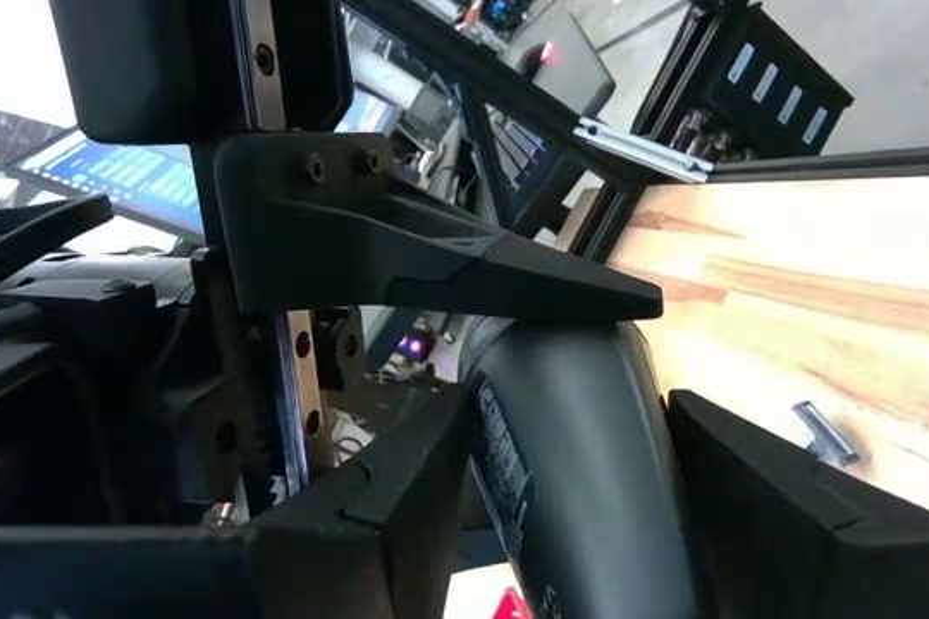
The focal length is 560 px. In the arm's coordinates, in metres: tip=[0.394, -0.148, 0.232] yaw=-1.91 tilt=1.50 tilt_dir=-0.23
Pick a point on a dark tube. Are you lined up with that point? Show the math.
Dark tube: at (565, 465)
Where the gripper would land if it went straight down: (568, 413)
Error right in the picture: about 0.007 m
Error up in the picture: about -0.027 m
Picture right, in the arm's axes = (cos(yaw), sin(yaw)) = (cos(-1.91), sin(-1.91)) = (-0.333, -0.943)
Picture up, in the arm's axes = (-sin(yaw), cos(yaw)) = (0.943, -0.333)
Move = error right * picture right + error up * picture up = 0.007 * (-0.333, -0.943) + (-0.027) * (0.943, -0.333) = (-0.028, 0.002) m
New position = tip + move = (0.394, -0.148) + (-0.028, 0.002) = (0.366, -0.146) m
Distance to move = sqrt((-0.028)^2 + 0.002^2) = 0.028 m
Lined up (within 0.02 m)? 0.028 >= 0.02, so no
